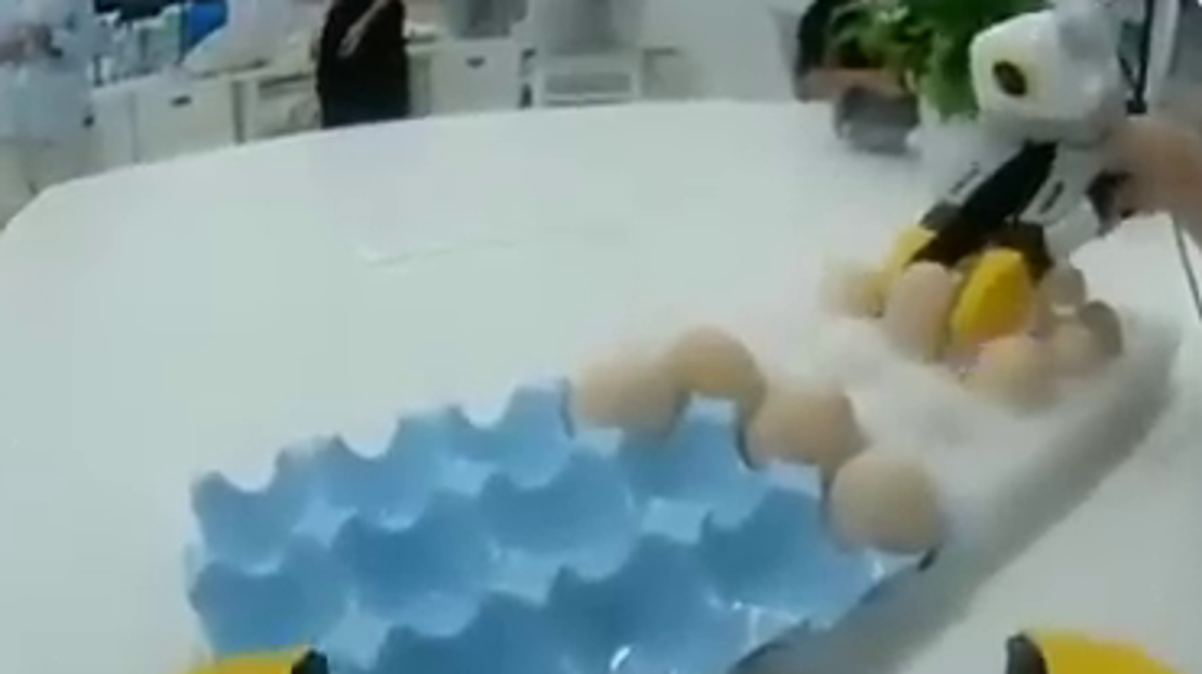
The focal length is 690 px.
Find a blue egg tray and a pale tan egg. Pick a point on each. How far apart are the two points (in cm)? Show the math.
Blue egg tray: pixel (516, 581), depth: about 17.0 cm
Pale tan egg: pixel (805, 426), depth: about 23.4 cm
Difference across the image: about 9.4 cm
Depth difference = 23.4 - 17.0 = 6.4 cm
Straight-line distance = sqrt(difference across the image^2 + depth difference^2) = sqrt(9.4^2 + 6.4^2) = 11.4 cm
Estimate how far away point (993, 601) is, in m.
0.214
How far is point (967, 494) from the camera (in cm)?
22.5
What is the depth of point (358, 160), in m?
0.754
